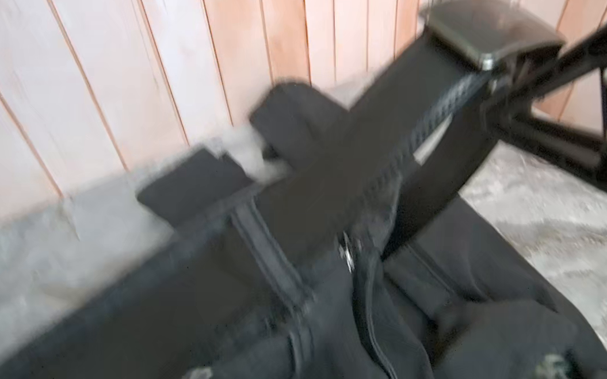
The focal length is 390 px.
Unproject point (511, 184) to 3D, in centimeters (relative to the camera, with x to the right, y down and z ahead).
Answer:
(26.2, -0.5, 45.0)

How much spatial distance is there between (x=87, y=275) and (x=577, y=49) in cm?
42.9

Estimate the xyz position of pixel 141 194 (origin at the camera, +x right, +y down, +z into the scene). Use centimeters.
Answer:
(-16.8, 0.2, 45.3)

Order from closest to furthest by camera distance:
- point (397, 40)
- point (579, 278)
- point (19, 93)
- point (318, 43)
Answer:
point (579, 278), point (19, 93), point (318, 43), point (397, 40)

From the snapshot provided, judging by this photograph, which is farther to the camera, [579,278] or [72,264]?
[72,264]

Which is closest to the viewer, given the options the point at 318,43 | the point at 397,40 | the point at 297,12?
the point at 297,12

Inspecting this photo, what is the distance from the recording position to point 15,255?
431mm

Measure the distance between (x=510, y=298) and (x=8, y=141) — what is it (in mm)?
505

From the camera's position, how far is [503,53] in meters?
0.14

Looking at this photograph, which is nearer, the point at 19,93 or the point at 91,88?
the point at 19,93

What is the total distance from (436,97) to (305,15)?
0.42 metres

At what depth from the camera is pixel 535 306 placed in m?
0.29

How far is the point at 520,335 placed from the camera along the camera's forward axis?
276 millimetres

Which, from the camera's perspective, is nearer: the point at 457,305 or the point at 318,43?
the point at 457,305

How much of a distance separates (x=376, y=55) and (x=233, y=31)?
264 mm

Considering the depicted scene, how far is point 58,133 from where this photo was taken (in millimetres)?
450

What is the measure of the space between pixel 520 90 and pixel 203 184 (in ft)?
1.17

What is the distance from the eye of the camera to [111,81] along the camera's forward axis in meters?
0.45

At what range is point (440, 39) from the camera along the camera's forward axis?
15.7 centimetres

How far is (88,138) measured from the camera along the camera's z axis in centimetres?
46.8

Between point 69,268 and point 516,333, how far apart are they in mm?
403

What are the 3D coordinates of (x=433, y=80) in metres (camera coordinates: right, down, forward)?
(0.056, -0.044, 0.156)

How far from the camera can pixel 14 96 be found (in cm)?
41.1
